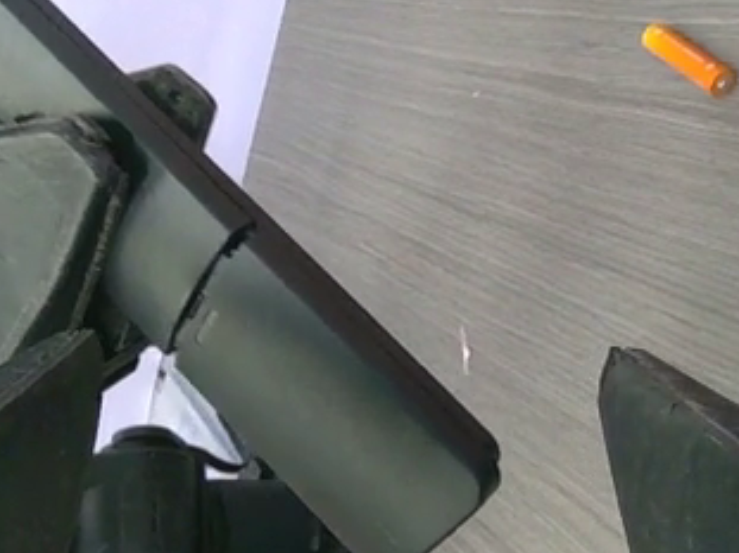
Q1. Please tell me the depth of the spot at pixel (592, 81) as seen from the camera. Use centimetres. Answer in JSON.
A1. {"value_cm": 38.1}

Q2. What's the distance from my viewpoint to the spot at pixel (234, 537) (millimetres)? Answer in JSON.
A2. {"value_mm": 479}

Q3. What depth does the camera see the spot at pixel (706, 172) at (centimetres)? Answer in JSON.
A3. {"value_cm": 32.5}

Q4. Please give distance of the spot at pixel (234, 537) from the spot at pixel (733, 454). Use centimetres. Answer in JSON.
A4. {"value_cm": 41.1}

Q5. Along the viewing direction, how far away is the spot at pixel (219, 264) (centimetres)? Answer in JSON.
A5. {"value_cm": 15.4}

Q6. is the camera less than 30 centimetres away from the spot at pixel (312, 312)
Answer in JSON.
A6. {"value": true}

